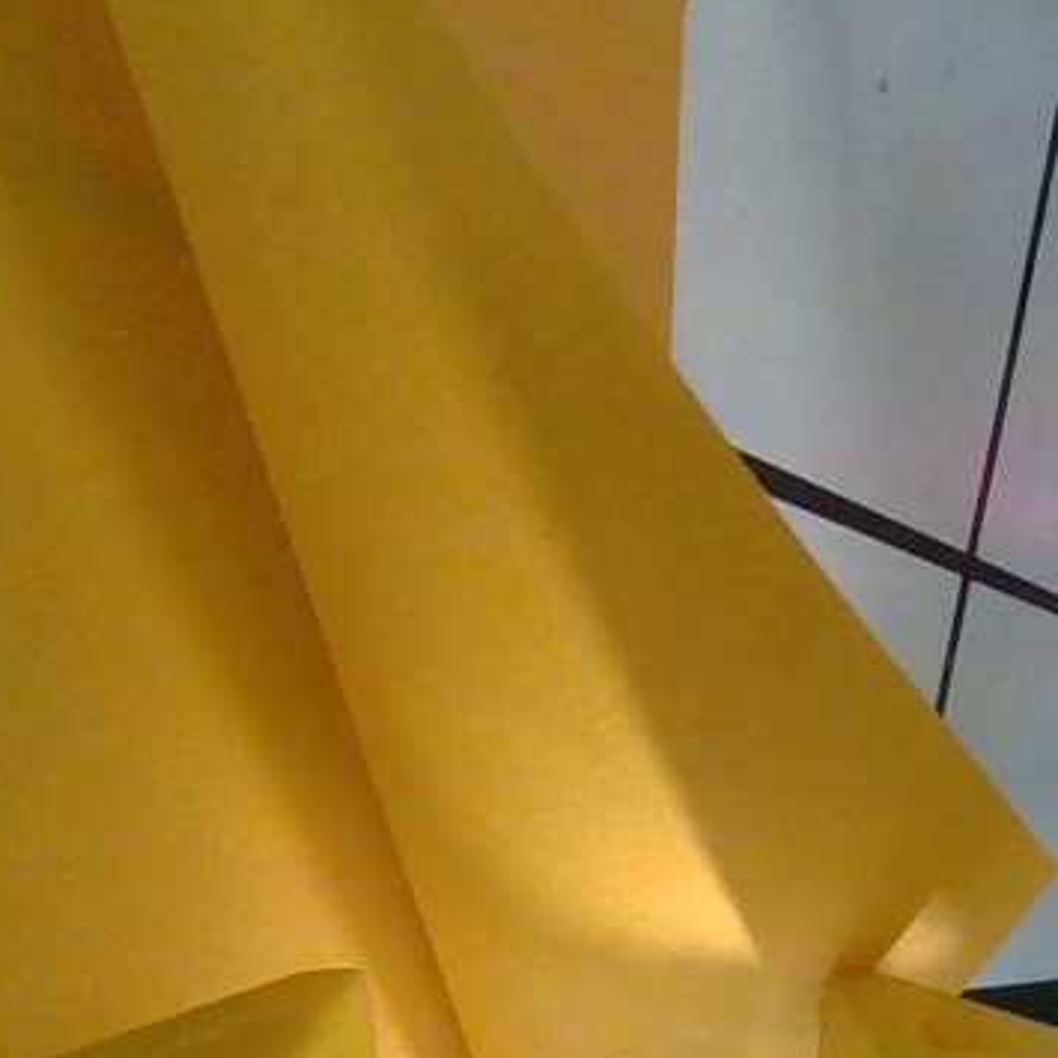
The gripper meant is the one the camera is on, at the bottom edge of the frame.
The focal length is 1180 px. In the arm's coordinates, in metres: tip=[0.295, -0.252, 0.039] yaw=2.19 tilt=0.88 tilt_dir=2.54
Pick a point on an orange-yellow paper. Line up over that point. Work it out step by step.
Orange-yellow paper: pixel (672, 794)
Spot straight below the gripper: (411, 943)
Offset right in the image ~ 0.009 m
Offset up in the image ~ 0.018 m
Image right, in the arm's axes = (cos(yaw), sin(yaw)) = (cos(2.19), sin(2.19)) = (-0.580, 0.814)
Image up, in the arm's axes = (-sin(yaw), cos(yaw)) = (-0.814, -0.580)
Move = offset right * image right + offset up * image up = 0.009 * (-0.580, 0.814) + 0.018 * (-0.814, -0.580) = (-0.020, -0.003) m
Target = tip + move = (0.295, -0.252) + (-0.020, -0.003) = (0.275, -0.255) m
Distance to move = sqrt((-0.020)**2 + (-0.003)**2) = 0.02022 m
Lined up to begin with (within 0.02 m)? 0.02022 >= 0.02, so no
